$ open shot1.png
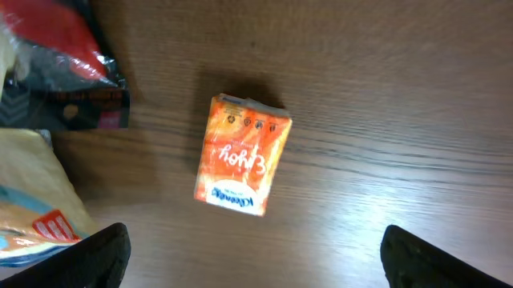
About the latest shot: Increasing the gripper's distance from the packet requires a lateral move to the right.
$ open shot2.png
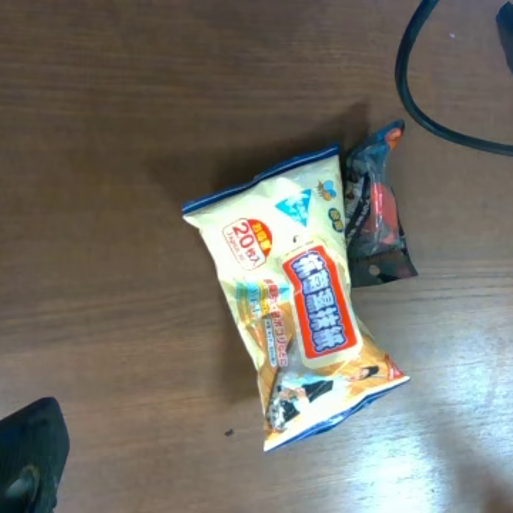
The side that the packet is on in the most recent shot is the right.
